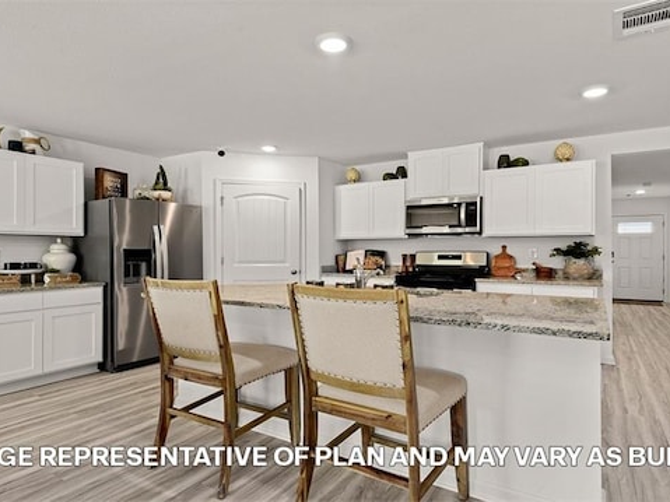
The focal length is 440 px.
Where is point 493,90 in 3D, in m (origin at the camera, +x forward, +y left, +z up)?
(2.97, -1.07, 1.09)

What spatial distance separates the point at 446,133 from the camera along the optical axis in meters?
4.07

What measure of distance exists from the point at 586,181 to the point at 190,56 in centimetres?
345

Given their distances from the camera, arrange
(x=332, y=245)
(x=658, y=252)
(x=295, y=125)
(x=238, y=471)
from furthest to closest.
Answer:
(x=658, y=252) > (x=332, y=245) > (x=295, y=125) > (x=238, y=471)

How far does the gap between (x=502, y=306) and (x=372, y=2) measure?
144cm

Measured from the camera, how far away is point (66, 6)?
76.1 inches

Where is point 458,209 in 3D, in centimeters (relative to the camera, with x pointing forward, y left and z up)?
(458, -129, 44)

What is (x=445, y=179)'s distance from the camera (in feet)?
15.1

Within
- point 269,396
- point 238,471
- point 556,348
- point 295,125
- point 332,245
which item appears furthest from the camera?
point 332,245

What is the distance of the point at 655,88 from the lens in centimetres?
294

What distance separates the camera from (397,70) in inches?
104

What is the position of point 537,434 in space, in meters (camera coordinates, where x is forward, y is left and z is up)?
(1.78, -0.82, -0.74)

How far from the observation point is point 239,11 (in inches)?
78.6

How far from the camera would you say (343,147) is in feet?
15.2

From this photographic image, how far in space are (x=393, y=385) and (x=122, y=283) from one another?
330 cm

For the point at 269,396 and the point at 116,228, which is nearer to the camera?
the point at 269,396

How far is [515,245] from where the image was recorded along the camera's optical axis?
4640mm

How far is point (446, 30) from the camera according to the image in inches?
85.1

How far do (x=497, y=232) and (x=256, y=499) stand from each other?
3421 mm

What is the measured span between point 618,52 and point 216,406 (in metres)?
3.10

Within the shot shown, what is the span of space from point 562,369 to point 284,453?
4.83 feet

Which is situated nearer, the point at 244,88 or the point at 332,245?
the point at 244,88

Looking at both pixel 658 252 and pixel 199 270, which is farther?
pixel 658 252
